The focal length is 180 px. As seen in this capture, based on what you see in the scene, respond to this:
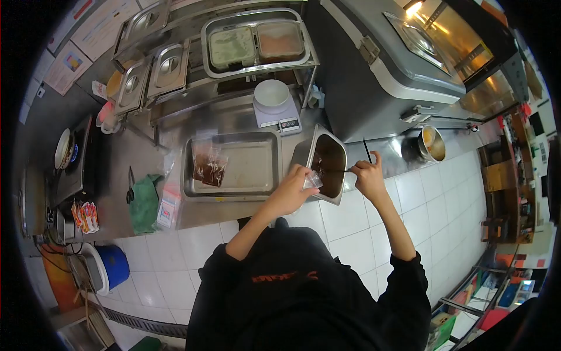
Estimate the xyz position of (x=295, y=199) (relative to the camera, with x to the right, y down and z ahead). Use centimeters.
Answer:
(1.6, 3.4, 32.9)

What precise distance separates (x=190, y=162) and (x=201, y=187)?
8.9cm

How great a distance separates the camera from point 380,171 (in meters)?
0.38

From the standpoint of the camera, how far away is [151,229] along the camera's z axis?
0.47 meters

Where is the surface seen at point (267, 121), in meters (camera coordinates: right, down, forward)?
(-0.062, -0.191, 0.556)

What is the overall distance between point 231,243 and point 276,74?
0.58 meters

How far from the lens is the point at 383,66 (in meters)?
0.24

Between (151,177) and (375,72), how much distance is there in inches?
28.10

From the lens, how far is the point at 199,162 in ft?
1.68

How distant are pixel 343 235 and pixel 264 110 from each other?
117.6 cm

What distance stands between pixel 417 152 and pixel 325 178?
0.51m

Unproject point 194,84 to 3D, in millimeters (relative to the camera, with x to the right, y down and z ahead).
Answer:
(-228, -236, 354)

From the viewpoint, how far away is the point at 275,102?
543 millimetres

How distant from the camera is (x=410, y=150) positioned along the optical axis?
652 mm

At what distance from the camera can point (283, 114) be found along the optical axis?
0.56 meters

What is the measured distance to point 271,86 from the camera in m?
0.52

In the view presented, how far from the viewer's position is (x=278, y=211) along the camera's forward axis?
12.76 inches
